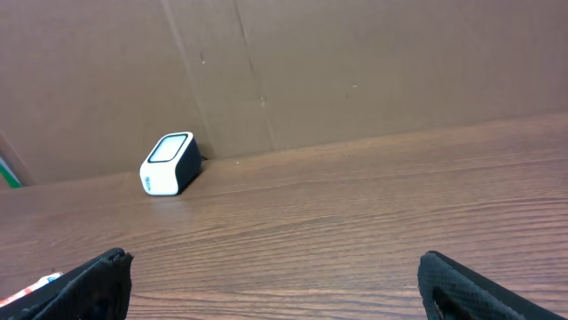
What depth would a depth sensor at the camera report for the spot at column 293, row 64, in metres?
0.57 m
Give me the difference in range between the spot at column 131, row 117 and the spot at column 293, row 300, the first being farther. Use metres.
0.40 m
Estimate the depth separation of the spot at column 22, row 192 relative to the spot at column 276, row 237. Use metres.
0.41 m
